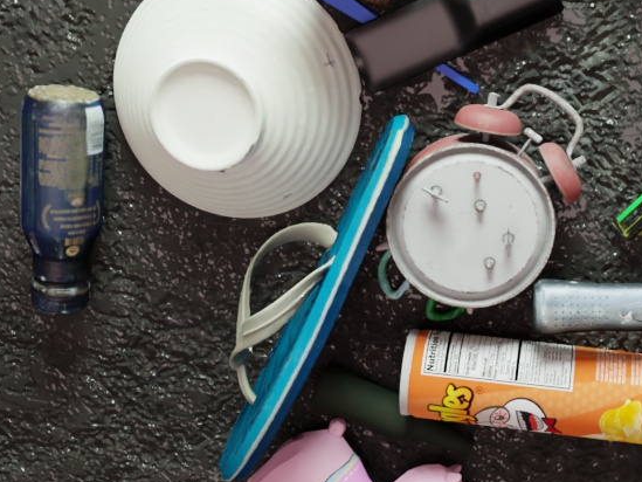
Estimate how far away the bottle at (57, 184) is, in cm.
75.7
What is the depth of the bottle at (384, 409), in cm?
79.3
